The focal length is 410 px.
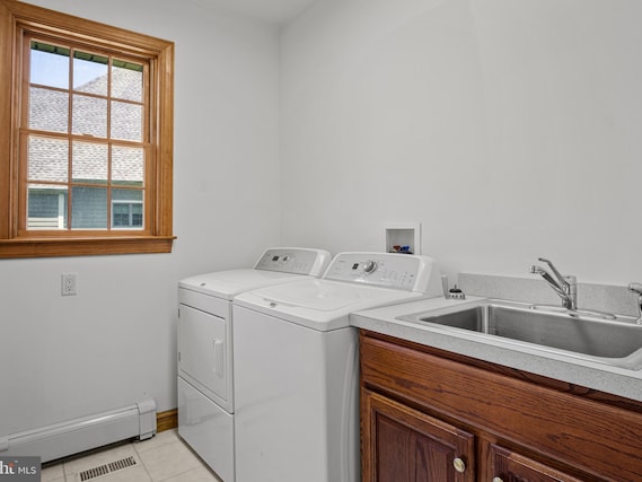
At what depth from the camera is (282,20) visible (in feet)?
9.57

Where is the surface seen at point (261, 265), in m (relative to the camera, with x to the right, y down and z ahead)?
(-0.40, 0.17, 2.76)

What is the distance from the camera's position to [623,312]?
1.34 metres

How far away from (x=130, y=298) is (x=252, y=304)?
1.10 meters

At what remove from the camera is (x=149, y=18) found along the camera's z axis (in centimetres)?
248

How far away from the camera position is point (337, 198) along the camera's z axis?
8.30 ft

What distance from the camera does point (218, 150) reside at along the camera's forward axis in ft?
8.97

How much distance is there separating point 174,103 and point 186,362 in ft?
5.16

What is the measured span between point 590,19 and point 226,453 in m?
2.30

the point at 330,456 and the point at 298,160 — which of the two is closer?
the point at 330,456

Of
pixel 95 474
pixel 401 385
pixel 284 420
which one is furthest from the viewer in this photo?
pixel 95 474

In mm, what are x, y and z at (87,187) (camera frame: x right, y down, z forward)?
(-1354, -307, 2378)

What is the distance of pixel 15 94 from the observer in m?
2.13

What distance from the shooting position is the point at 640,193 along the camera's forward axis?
1.32m

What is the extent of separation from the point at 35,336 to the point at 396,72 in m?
2.34

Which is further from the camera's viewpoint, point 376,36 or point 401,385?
point 376,36

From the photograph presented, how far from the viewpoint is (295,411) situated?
1.47 meters

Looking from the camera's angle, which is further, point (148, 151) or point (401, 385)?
point (148, 151)

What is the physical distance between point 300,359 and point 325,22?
7.04 feet

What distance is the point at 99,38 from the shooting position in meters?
2.33

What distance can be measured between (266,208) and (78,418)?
5.54 feet

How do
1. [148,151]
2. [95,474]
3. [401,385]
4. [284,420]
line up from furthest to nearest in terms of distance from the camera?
[148,151] > [95,474] > [284,420] > [401,385]

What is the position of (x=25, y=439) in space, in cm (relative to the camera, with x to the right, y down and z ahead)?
(-148, 99, 205)
